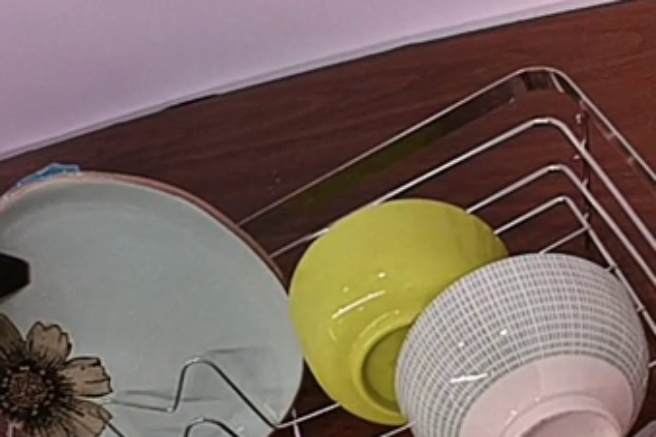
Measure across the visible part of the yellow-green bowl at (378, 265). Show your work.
Physical span ≈ 9.8 cm
Edge pixels: (323, 386), (437, 201)
Apparent span = sqrt((437 - 323)^2 + (386 - 201)^2) = 217 px
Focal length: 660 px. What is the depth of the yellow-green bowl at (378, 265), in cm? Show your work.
Distance = focal length * physical span / apparent span = 660 * 9.8 / 217 = 29.8 cm
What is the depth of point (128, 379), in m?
0.35
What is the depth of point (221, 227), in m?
0.30
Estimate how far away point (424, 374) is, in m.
0.25
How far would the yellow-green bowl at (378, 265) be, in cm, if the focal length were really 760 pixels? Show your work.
Distance = focal length * physical span / apparent span = 760 * 9.8 / 217 = 34.3 cm
